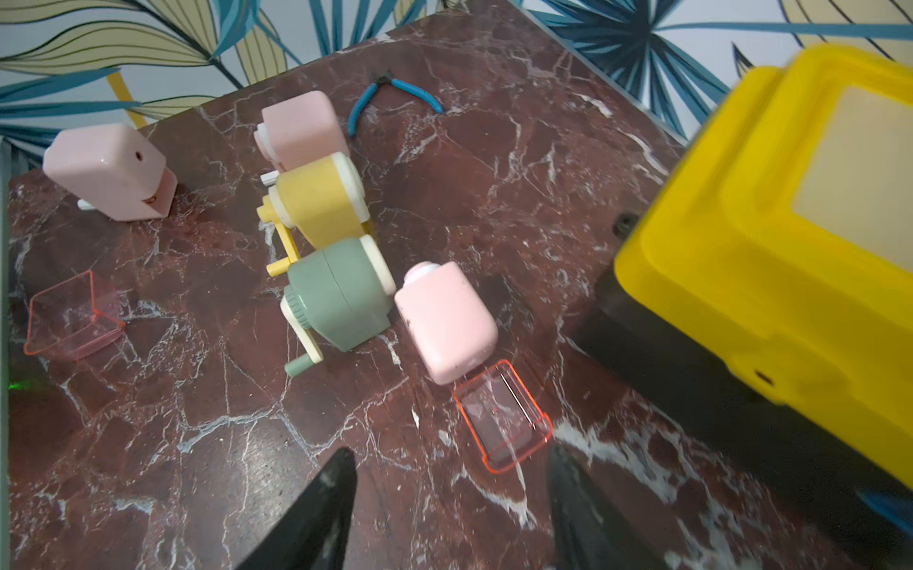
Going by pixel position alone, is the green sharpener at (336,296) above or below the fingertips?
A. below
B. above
B
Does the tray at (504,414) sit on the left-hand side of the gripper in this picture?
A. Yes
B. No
B
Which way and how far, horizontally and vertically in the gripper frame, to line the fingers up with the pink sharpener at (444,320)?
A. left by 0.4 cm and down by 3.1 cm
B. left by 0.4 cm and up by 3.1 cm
A
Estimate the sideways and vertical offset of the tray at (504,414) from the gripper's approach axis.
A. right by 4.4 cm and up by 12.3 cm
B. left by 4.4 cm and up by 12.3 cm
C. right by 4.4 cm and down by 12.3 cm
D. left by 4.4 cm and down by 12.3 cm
C
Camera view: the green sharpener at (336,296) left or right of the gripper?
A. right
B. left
B
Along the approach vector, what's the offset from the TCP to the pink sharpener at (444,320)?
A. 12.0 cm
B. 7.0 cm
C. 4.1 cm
A
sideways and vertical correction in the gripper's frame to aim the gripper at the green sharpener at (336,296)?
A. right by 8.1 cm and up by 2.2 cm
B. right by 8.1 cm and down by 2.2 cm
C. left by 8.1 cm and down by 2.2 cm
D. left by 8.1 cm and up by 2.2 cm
C
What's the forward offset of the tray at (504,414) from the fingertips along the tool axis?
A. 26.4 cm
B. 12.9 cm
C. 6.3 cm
B
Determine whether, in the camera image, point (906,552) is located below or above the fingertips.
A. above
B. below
B
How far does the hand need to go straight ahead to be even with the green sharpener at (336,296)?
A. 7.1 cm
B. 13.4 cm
B
